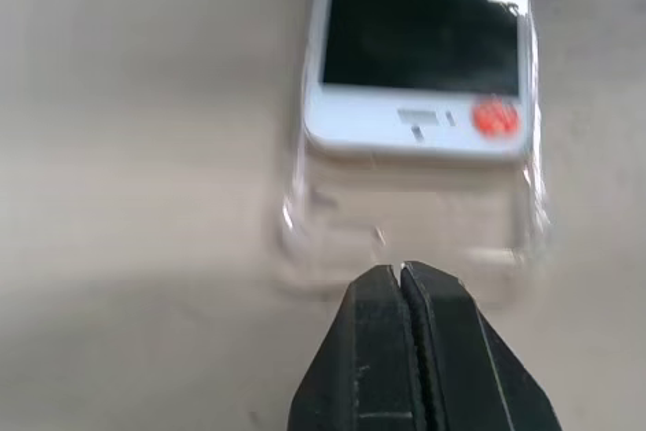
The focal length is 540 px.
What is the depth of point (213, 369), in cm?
10.6
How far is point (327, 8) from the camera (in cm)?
14.2
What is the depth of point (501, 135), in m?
0.13
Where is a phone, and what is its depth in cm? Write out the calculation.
Position in the image: (420, 51)
Edge pixels: (307, 43), (534, 43)
Size in pixels = 534 − 307 = 227 px
True size ≈ 5.9 cm
Depth = focal length × true size / size in pixels = 540 × 5.9 / 227 = 14.0 cm
